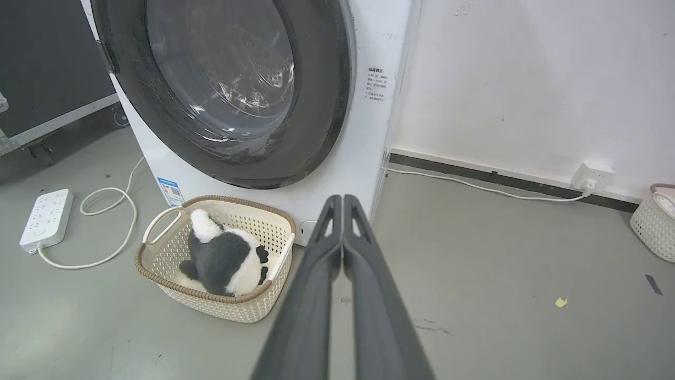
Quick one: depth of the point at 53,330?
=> 52 cm
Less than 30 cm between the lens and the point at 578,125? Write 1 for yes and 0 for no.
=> 0
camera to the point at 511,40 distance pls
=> 72 cm
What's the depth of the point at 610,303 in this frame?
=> 62 cm
